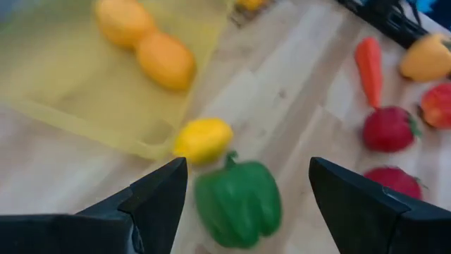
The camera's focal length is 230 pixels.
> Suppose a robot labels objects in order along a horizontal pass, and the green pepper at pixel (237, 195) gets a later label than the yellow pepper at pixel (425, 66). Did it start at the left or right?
right
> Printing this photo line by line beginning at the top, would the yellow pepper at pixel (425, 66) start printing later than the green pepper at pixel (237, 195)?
no
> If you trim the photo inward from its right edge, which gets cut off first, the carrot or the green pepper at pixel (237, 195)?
the carrot
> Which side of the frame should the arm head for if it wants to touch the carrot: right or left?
right
